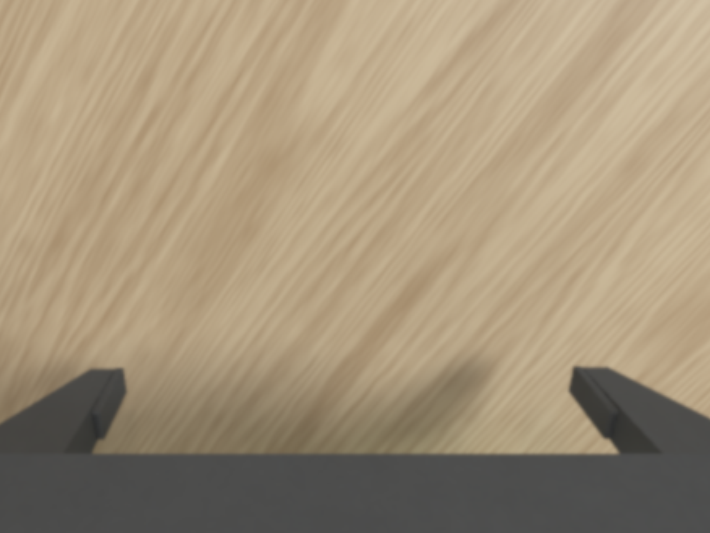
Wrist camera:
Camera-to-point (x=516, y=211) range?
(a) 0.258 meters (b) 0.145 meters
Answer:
(b)
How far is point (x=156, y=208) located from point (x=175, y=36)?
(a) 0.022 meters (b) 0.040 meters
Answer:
(b)
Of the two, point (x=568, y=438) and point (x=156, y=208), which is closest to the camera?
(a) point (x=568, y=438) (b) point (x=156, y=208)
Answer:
(b)
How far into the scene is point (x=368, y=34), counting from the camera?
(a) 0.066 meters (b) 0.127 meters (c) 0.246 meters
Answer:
(b)
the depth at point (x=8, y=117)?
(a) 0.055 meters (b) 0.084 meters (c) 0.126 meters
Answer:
(c)
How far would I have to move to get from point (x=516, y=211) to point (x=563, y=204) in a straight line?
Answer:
0.011 meters
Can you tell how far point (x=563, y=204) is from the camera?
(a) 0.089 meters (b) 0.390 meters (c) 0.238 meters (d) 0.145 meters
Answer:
(d)
